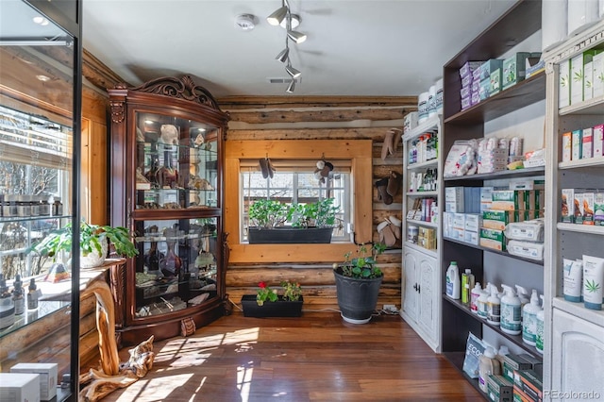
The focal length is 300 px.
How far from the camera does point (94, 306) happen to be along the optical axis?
262cm

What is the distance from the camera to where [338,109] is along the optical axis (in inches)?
138

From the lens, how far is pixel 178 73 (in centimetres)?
286

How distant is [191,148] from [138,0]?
1404 millimetres

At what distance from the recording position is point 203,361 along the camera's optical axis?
93.0 inches

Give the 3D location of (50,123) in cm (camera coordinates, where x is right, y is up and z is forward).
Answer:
(-135, 42, 158)

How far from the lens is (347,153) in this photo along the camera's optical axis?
11.3 ft

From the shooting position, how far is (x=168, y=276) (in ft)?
9.61

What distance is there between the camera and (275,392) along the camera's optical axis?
1.99 meters

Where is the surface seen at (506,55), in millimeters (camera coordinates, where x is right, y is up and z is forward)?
(1533, 1094, 2217)

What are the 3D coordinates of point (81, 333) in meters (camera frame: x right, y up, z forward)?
(-1.81, -1.09, 2.42)

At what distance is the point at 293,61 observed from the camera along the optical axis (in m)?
2.59

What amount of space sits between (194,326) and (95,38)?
2.56 m

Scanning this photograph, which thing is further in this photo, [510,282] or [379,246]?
[379,246]

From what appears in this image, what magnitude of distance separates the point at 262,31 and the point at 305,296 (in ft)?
8.88

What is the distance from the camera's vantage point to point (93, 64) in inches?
98.1

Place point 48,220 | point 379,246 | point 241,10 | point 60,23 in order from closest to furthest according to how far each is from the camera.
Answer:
point 60,23 < point 48,220 < point 241,10 < point 379,246

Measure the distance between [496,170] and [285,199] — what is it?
226 cm

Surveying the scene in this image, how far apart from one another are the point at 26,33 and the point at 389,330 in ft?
11.1

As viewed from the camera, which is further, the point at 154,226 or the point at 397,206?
the point at 397,206

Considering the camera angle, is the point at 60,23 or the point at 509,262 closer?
the point at 60,23

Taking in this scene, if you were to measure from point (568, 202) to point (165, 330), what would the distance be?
10.1 feet

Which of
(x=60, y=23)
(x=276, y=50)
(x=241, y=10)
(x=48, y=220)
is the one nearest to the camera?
(x=60, y=23)
